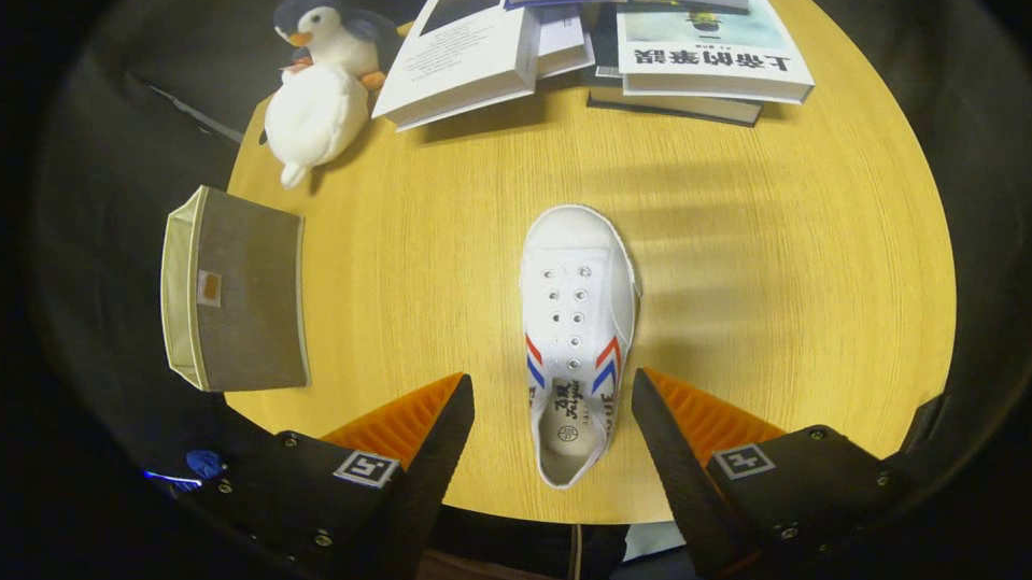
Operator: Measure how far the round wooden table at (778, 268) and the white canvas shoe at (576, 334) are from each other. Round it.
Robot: 18 centimeters.
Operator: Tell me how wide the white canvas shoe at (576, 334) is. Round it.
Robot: 8 centimeters.
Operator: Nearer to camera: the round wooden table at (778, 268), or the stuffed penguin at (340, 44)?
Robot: The round wooden table.
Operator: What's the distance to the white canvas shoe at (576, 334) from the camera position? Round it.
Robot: 23 centimeters.
